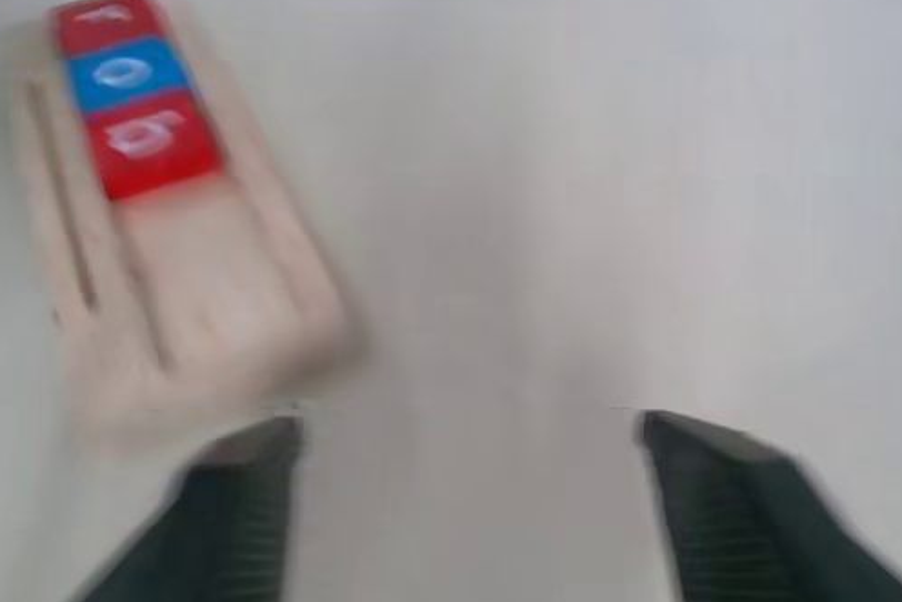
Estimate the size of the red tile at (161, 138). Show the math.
Actual size ~ 3.0 cm
Edge pixels: (95, 159), (208, 125)
Size in the image = sqrt((208 - 95)**2 + (159 - 125)**2) = 118 px
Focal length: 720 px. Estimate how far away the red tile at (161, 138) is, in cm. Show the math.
Depth = focal length * actual size / size in the image = 720 * 3.0 / 118 = 18.3 cm
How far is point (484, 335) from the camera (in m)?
0.182
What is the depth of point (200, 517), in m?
0.070
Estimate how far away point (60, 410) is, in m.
0.160
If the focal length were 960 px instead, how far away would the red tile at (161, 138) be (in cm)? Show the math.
Depth = focal length * actual size / size in the image = 960 * 3.0 / 118 = 24.4 cm
